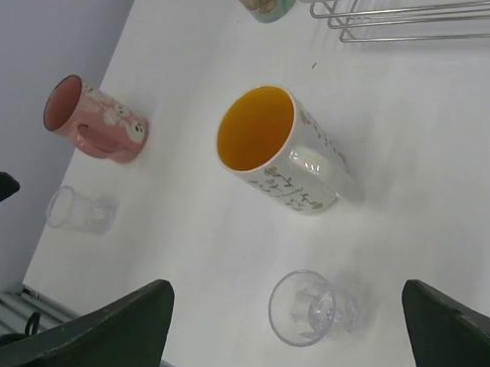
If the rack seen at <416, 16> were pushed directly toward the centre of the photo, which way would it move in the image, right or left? Left.
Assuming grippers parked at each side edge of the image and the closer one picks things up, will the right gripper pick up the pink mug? No.
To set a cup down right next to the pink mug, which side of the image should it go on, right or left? Left.
